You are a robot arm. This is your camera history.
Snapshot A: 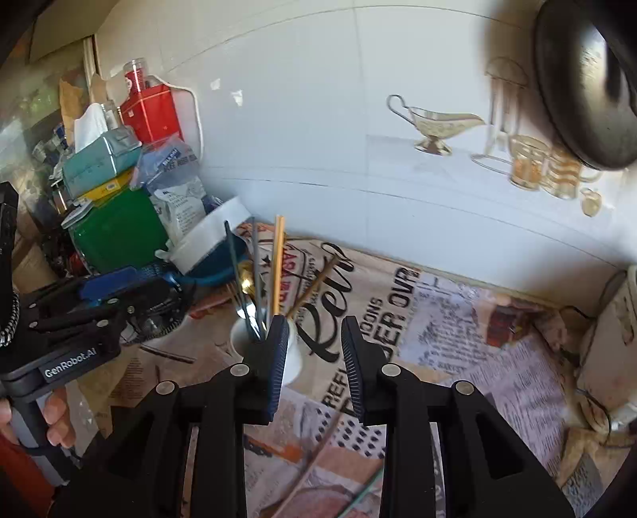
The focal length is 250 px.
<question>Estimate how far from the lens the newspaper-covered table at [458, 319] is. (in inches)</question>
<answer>About 14.5 inches</answer>
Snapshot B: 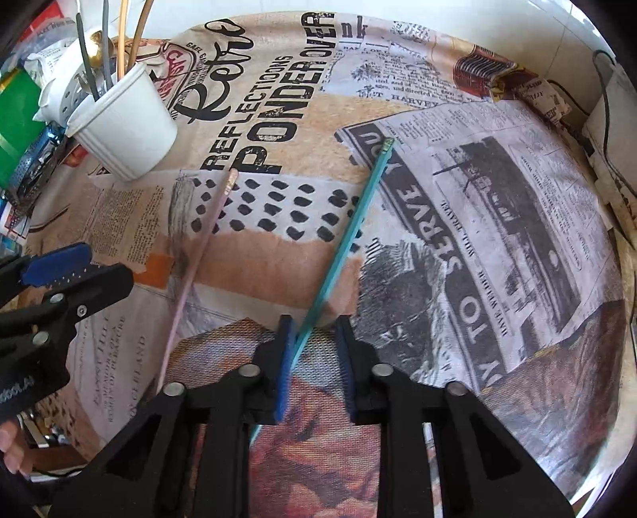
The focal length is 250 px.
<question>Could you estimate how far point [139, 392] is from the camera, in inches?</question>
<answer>About 4.7 inches</answer>
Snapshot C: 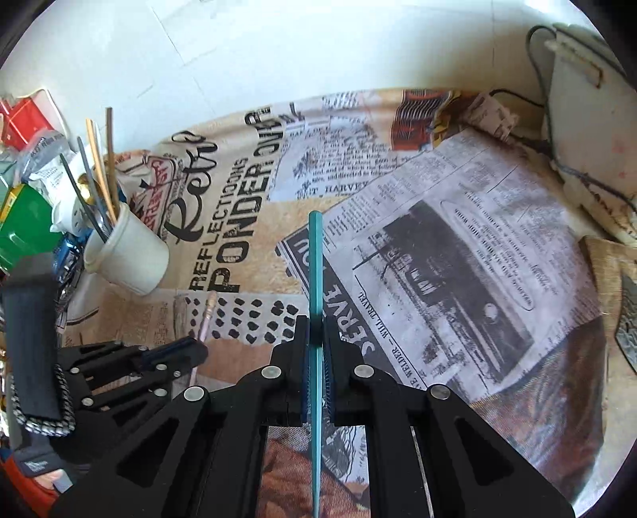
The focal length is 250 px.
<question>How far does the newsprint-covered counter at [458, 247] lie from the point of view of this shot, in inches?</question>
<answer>About 7.3 inches</answer>
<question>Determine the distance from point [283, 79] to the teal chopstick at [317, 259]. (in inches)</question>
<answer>About 11.6 inches</answer>
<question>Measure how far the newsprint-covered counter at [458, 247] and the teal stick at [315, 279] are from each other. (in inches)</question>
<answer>About 5.5 inches</answer>
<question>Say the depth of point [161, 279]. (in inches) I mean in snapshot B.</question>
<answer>About 5.7 inches</answer>
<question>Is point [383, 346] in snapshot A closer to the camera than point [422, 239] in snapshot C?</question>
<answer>Nope</answer>
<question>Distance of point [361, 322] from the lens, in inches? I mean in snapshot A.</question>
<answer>About 15.6 inches</answer>
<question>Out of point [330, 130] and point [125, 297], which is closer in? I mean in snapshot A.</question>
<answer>Point [125, 297]</answer>
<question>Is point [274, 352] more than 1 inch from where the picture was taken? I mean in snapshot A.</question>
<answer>Yep</answer>
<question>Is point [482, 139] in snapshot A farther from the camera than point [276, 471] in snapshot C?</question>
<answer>Yep</answer>
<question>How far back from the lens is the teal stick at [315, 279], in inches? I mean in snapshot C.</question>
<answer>About 5.1 inches</answer>
